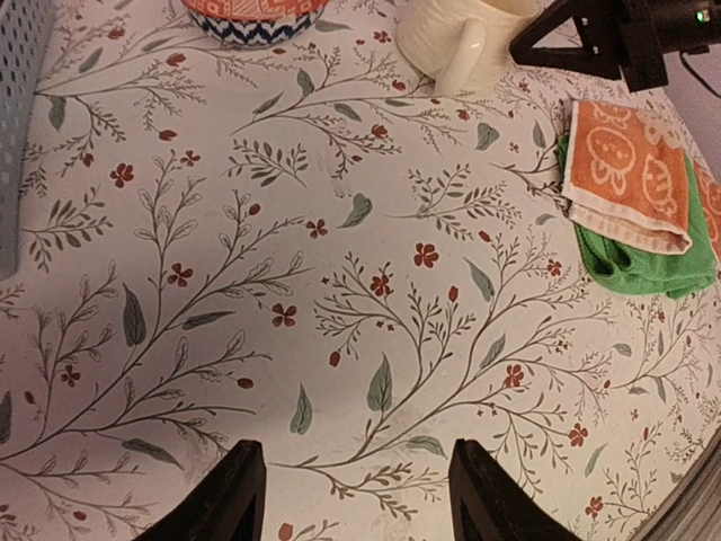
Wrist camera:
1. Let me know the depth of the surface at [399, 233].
23.5 cm
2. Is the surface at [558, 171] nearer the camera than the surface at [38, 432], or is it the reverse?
the surface at [38, 432]
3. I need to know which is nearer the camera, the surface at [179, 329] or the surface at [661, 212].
the surface at [179, 329]
